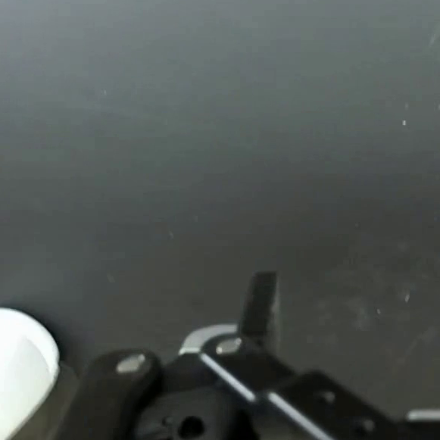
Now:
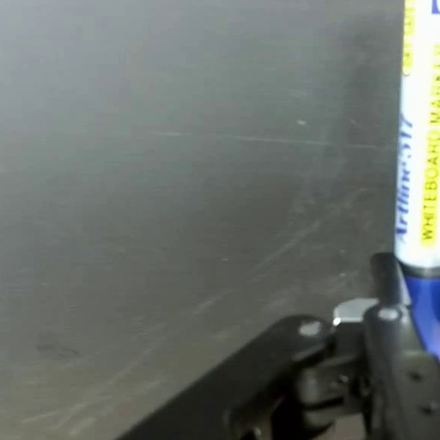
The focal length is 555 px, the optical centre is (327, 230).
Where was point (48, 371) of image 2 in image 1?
[188, 312]
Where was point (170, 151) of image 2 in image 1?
[287, 220]
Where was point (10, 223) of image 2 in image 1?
[197, 235]
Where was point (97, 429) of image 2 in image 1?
hidden
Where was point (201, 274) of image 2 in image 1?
[285, 280]
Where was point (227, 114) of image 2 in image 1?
[319, 210]
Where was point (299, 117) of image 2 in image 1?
[353, 219]
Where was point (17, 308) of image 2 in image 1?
[184, 277]
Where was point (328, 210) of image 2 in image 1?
[356, 264]
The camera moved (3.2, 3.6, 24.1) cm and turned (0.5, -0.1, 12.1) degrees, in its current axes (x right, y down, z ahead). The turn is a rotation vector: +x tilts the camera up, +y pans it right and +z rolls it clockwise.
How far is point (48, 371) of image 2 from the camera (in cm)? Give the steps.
Same point in image 1: (188, 312)
Lens distortion: small
Without the rotation = (188, 312) rotated by (-0.5, 0.1, -12.1) degrees = (210, 344)
Disparity in x = 210 - 48 = 162 px
Pixels from centre = 210 - 327 = -117 px
Depth = (focal length * move right - pixels from centre * move ahead) / disparity = (555 * 3.2 - (-117) * 24.1) / 162 = (1776 - (-2819.7)) / 162 = 4595.7 / 162 = 28.4 cm
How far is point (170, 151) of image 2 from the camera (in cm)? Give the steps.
Same point in image 1: (287, 220)
Lens distortion: small
Without the rotation = (287, 220) rotated by (-0.5, 0.1, -12.1) degrees = (287, 233)
Disparity in x = 287 - 170 = 117 px
Pixels from centre = 287 - 327 = -40 px
Depth = (focal length * move right - pixels from centre * move ahead) / disparity = (555 * 3.2 - (-40) * 24.1) / 117 = (1776 - (-964)) / 117 = 2740 / 117 = 23.4 cm
